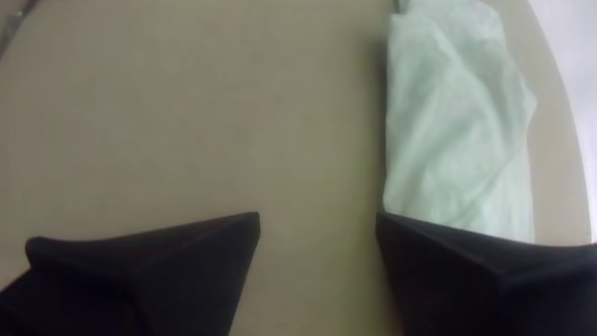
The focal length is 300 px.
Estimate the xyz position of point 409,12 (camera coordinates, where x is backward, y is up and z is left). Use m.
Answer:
(-0.261, 0.154, -0.110)

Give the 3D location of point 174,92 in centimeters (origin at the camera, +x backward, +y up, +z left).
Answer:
(-19.1, 5.0, 8.5)

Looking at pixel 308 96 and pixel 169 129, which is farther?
pixel 308 96

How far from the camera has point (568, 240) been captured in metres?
0.282

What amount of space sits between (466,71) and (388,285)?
0.187 m

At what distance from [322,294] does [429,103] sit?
0.155m

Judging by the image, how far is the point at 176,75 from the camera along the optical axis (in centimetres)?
19.4

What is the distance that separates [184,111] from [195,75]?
29 mm

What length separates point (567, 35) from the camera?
458mm

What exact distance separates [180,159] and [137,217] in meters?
0.046

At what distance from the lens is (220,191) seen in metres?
0.184

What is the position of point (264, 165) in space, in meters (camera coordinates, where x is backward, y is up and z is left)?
(-0.197, 0.001, 0.022)

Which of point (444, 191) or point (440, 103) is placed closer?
point (444, 191)

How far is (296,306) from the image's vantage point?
7.03 inches

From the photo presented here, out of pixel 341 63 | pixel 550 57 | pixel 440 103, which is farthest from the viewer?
pixel 550 57

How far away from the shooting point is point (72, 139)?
0.162m

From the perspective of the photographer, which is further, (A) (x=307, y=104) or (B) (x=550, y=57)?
(B) (x=550, y=57)

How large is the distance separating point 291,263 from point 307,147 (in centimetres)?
7.9

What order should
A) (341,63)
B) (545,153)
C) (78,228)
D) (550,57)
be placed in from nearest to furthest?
(78,228) < (341,63) < (545,153) < (550,57)

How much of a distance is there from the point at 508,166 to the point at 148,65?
28.8 centimetres

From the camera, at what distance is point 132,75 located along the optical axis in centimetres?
18.5

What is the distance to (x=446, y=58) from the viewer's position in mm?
218

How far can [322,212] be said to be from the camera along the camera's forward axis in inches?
7.86
